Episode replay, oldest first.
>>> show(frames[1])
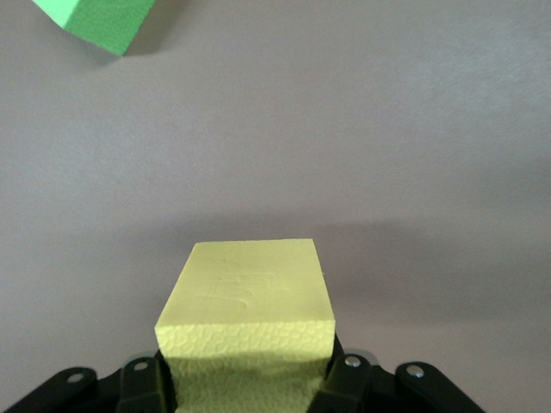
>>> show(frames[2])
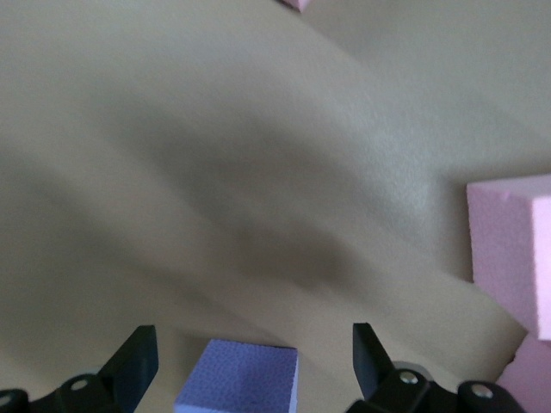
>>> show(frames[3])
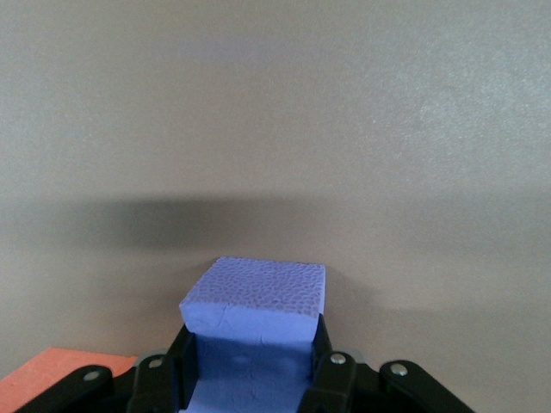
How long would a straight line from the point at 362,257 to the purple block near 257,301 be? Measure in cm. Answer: 7.1
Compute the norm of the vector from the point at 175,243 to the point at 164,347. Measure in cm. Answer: 6.8
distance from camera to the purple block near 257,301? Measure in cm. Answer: 13.4
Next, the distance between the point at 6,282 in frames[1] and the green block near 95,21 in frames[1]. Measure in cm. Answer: 26.3
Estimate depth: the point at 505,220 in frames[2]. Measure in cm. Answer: 14.6
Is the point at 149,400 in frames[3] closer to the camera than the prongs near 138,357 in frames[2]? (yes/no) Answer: Yes.
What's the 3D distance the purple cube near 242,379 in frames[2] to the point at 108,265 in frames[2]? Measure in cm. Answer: 11.8
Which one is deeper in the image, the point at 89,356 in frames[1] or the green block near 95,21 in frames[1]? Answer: point at 89,356 in frames[1]
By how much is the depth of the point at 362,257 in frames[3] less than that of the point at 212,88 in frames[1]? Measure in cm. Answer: 7.9
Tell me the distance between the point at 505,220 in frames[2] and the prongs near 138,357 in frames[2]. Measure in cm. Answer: 16.5
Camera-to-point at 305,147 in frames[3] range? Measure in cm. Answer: 17.5
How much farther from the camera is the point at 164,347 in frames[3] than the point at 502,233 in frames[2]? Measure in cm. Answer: 5.6
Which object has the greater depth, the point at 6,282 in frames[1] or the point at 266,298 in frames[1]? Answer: point at 6,282 in frames[1]
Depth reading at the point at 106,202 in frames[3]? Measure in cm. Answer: 19.9
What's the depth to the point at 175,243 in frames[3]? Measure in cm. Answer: 19.5
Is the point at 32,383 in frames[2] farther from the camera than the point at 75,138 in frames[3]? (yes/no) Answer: Yes.
